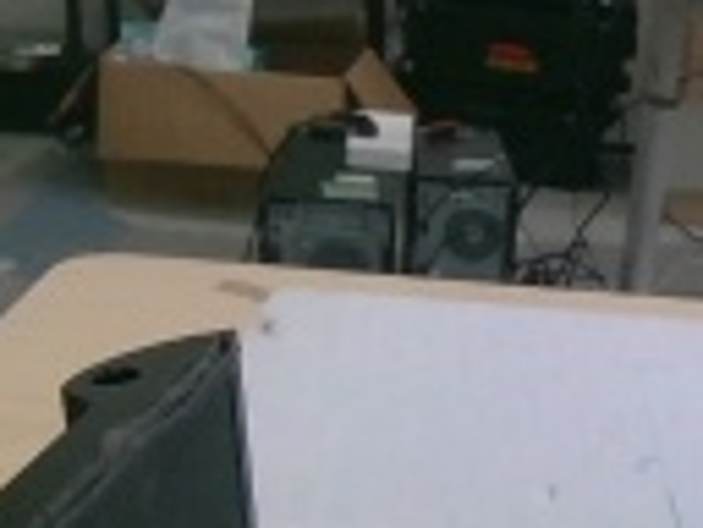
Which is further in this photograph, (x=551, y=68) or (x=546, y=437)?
(x=551, y=68)

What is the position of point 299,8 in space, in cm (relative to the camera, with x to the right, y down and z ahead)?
(-11.2, -63.2, 310.3)

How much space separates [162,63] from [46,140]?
630 millimetres

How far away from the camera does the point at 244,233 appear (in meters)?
2.504

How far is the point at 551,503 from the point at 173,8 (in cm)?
247.5

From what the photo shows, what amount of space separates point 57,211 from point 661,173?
130.8cm

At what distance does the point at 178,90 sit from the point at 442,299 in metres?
2.177

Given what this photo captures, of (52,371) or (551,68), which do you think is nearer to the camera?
(52,371)

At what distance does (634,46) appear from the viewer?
8.446 ft

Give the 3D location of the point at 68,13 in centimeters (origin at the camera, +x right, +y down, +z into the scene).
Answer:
(-65.5, -59.6, 311.0)

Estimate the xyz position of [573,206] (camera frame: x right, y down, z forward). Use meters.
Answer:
(0.521, -0.135, 2.755)

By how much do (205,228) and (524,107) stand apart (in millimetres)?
745

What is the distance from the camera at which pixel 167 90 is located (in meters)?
2.581

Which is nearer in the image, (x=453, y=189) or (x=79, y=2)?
(x=453, y=189)

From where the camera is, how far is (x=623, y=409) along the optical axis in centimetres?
37.0

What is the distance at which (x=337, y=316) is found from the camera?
17.49 inches

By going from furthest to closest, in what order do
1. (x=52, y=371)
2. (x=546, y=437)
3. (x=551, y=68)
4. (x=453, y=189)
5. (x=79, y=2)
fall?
(x=79, y=2), (x=551, y=68), (x=453, y=189), (x=52, y=371), (x=546, y=437)

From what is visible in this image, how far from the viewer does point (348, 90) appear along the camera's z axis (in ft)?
8.532

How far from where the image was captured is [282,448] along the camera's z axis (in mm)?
349

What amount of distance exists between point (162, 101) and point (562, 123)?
850 millimetres

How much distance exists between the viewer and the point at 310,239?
61.46 inches

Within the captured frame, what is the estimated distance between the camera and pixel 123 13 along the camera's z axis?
3170 mm

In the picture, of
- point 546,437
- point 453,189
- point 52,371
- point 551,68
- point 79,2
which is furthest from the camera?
point 79,2
